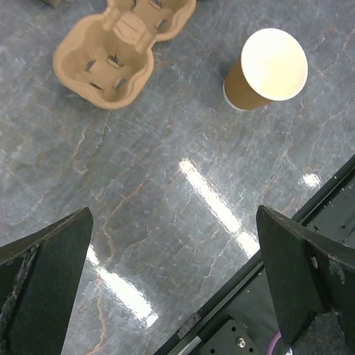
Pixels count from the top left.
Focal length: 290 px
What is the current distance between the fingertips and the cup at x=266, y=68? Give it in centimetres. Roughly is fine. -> 27cm.
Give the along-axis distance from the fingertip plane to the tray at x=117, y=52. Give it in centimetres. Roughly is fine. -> 28cm.
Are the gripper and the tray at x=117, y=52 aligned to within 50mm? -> No.
